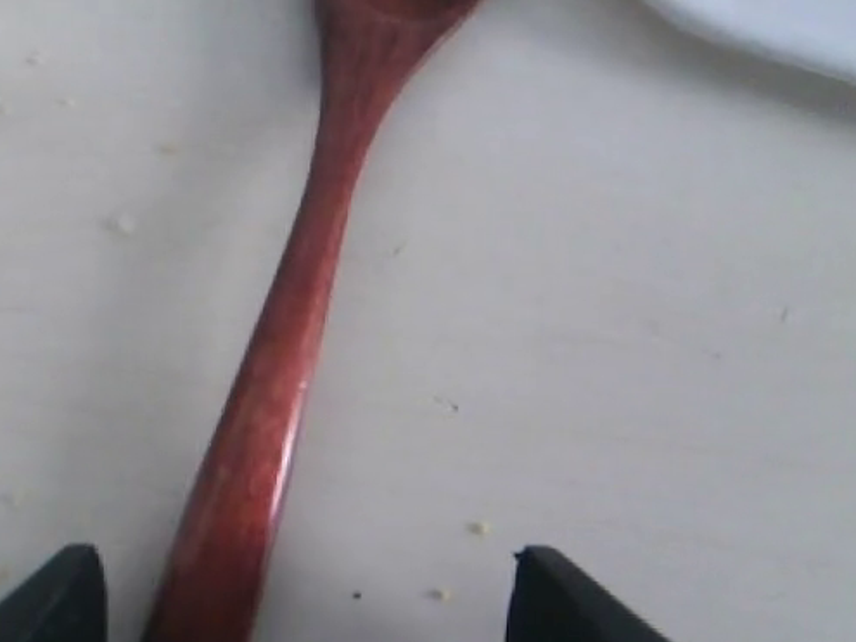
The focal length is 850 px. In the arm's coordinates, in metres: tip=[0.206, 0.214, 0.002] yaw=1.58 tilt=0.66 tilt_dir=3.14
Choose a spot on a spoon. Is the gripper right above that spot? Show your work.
Spoon: at (376, 42)
Going straight down, the gripper lands at: (309, 609)
Offset right in the picture ≈ 0.011 m
Offset up in the picture ≈ 0.105 m
Picture right, in the arm's axes = (cos(yaw), sin(yaw)) = (cos(1.58), sin(1.58)) = (-0.009, 1.000)
Picture up, in the arm's axes = (-sin(yaw), cos(yaw)) = (-1.000, -0.009)
Move = offset right × picture right + offset up × picture up = 0.011 × (-0.009, 1.000) + 0.105 × (-1.000, -0.009) = (-0.105, 0.010) m
New position = tip + move = (0.206, 0.214) + (-0.105, 0.010) = (0.101, 0.224) m
Length of the move = √((-0.105)² + 0.010²) = 0.105 m
Lined up (within 0.02 m)? 0.105 ≥ 0.02, so no
